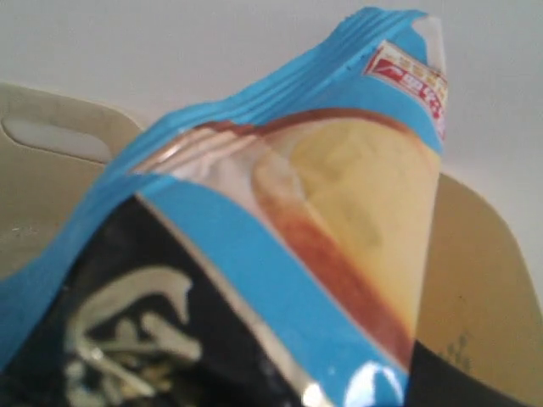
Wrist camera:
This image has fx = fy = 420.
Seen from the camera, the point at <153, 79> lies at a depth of 24.3 cm.
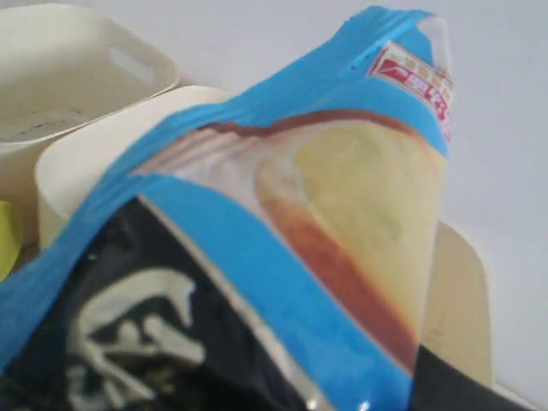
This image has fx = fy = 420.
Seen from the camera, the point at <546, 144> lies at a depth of 36.5 cm.
